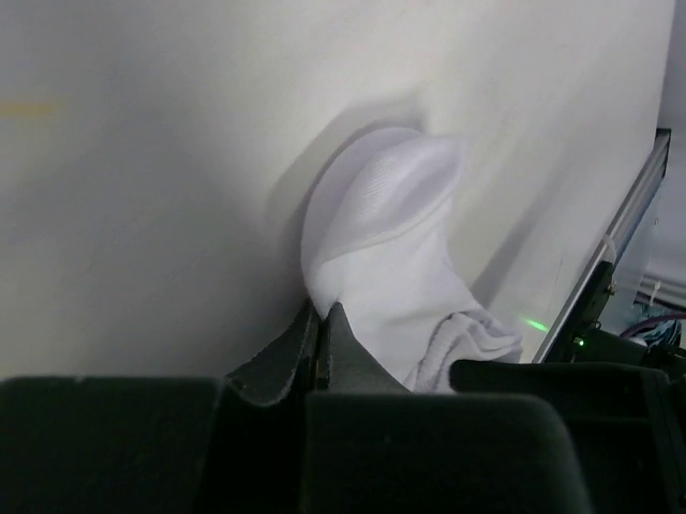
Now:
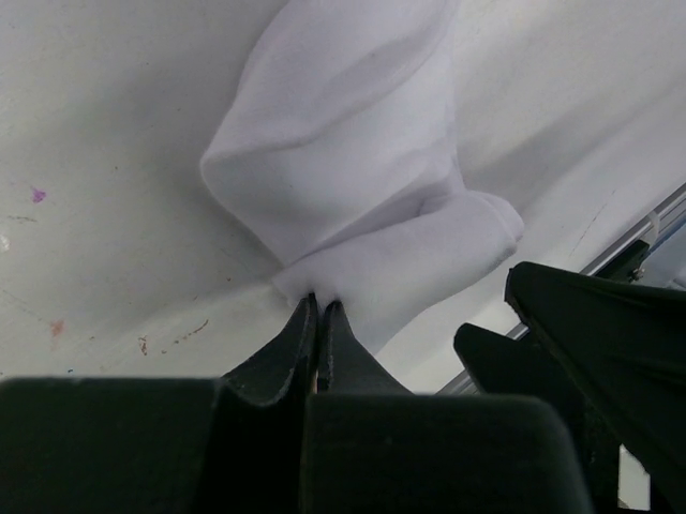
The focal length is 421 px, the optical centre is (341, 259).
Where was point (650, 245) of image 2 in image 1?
[612, 262]
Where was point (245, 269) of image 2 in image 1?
hidden
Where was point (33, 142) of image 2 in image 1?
hidden
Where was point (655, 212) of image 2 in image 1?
[607, 235]
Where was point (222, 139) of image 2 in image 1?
hidden
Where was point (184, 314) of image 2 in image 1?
hidden
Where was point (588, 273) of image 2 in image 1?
[572, 302]
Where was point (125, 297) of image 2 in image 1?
hidden
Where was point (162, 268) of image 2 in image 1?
hidden
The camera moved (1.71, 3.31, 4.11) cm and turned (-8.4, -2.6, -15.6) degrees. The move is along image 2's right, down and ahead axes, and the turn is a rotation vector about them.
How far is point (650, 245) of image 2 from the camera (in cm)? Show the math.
In image 1: (612, 262)
Lens distortion: small
Without the rotation = (612, 262) rotated by (8.4, 2.6, 15.6) degrees = (636, 278)
Parallax in y = 278 − 245 = 33 px
Pixels from centre = 278 − 259 = 19 px
Depth = (focal length × move down − pixels from centre × move ahead) / parallax = (421 × 3.31 − 19 × 4.11) / 33 = (1393.51 − 78.09) / 33 = 1315.42 / 33 = 39.9 cm
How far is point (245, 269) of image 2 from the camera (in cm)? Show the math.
In image 1: hidden, so can't triangulate
Estimated depth ≈ 14.3 cm
